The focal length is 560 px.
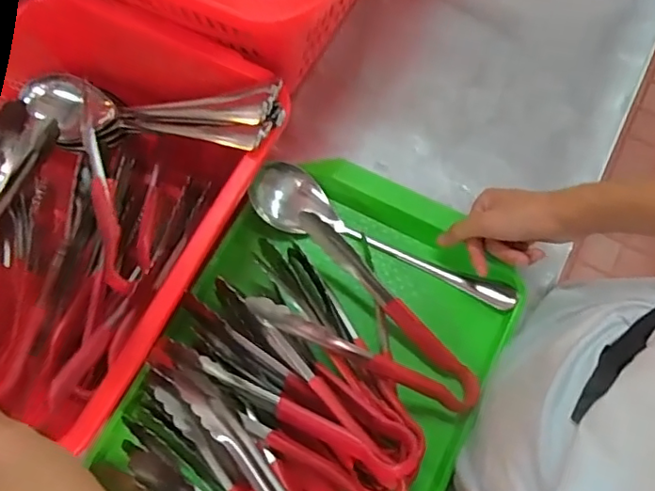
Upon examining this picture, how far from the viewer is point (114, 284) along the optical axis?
0.49 m

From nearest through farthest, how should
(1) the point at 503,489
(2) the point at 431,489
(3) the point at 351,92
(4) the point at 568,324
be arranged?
(1) the point at 503,489 → (4) the point at 568,324 → (2) the point at 431,489 → (3) the point at 351,92

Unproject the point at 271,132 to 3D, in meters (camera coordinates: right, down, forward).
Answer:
(-0.050, -0.101, 0.503)

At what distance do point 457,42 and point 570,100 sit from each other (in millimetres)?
151

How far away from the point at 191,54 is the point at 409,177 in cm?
26.1

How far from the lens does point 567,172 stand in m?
0.61

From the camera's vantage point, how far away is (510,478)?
0.38 meters

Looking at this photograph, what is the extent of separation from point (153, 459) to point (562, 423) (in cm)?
32.7

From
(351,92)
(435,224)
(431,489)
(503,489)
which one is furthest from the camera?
(351,92)

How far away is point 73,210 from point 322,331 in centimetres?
27.2

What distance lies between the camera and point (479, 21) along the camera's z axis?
0.70 meters

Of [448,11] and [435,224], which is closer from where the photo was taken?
[435,224]

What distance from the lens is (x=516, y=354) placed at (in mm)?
482

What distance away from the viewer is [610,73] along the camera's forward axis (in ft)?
2.13

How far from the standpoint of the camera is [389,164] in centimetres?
62.9

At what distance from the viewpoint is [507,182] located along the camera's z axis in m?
0.63

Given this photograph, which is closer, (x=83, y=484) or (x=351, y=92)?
(x=83, y=484)

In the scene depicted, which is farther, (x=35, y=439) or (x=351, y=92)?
(x=351, y=92)

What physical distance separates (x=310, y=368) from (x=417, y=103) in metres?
0.35

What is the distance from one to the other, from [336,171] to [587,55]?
34.2 centimetres

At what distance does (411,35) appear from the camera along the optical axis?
0.69 meters

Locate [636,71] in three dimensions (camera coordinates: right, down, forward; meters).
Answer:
(0.355, -0.200, 0.647)

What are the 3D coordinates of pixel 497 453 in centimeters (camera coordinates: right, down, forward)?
(12.1, 14.9, 40.2)
